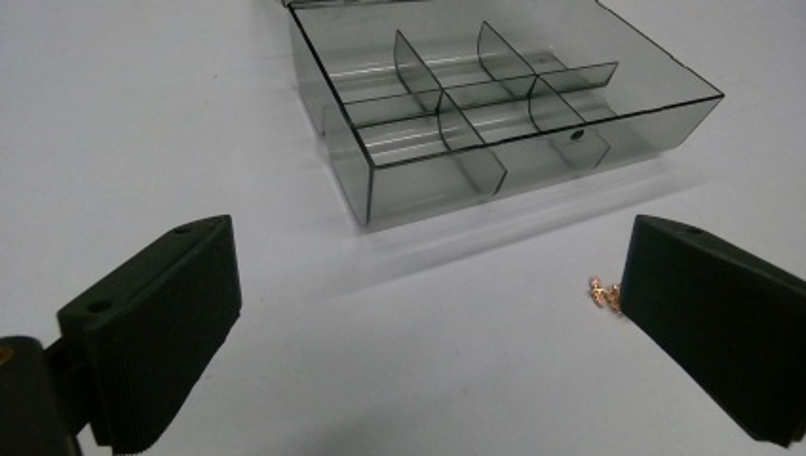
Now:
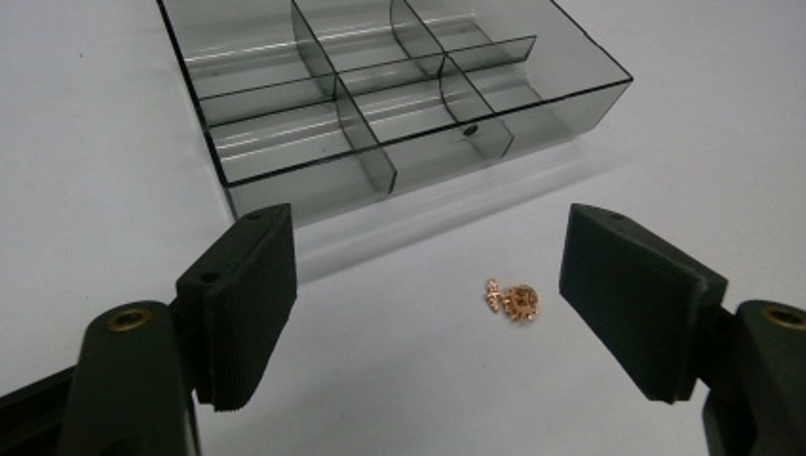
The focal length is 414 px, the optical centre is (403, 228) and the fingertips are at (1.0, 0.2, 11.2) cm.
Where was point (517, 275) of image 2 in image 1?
[616, 274]
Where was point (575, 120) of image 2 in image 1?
[661, 137]
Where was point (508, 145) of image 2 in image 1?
[602, 155]
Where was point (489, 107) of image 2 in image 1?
[583, 120]
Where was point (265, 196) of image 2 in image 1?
[397, 184]
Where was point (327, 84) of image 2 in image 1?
[430, 99]
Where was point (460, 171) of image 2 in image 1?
[553, 181]
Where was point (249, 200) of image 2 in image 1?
[385, 186]
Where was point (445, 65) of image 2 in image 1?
[536, 85]
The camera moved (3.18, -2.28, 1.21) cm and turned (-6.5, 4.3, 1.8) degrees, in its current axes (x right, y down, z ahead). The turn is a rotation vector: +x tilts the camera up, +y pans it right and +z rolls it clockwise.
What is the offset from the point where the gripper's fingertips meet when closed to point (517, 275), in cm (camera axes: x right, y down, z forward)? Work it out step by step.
Same point in image 1: (616, 274)
Lens distortion: small
Without the rotation = (616, 274) rotated by (6.5, -4.3, -1.8) degrees = (578, 220)
Disparity in x = 578 − 517 = 61 px
Pixels from centre = 578 − 403 = 175 px
Depth = (focal length × move right − pixels from centre × move ahead) ÷ disparity = (414 × 3.18 − 175 × 1.21) ÷ 61 = (1316.52 − 211.75) ÷ 61 = 1104.77 ÷ 61 = 18.1 cm
Right of the camera = (x − centre x) × depth ÷ focal length = (517 − 403) × 18.1 ÷ 414 = 5.0 cm
Down from the camera = (y − centre y) × depth ÷ focal length = (275 − 228) × 18.1 ÷ 414 = 2.1 cm
Offset = (right, down, depth) − fingertips = (5.0, 2.1, 18.1) − (1.0, 0.2, 11.2) = (4.0, 1.9, 6.9) cm
Between the fingers? no
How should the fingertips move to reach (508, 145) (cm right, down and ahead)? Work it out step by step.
Same point in image 1: (602, 155)
Lens distortion: small
Without the rotation = (602, 155) rotated by (6.5, -4.3, -1.8) degrees = (567, 103)
Disparity in x = 567 − 508 = 59 px
Pixels from centre = 567 − 403 = 164 px
Depth = (focal length × move right − pixels from centre × move ahead) ÷ disparity = (414 × 3.18 − 164 × 1.21) ÷ 59 = (1316.52 − 198.44) ÷ 59 = 1118.08 ÷ 59 = 19.0 cm
Right of the camera = (x − centre x) × depth ÷ focal length = (508 − 403) × 19.0 ÷ 414 = 4.8 cm
Down from the camera = (y − centre y) × depth ÷ focal length = (145 − 228) × 19.0 ÷ 414 = -3.8 cm
Offset = (right, down, depth) − fingertips = (4.8, -3.8, 19.0) − (1.0, 0.2, 11.2) = (3.8, -4.0, 7.8) cm
Between the fingers? no
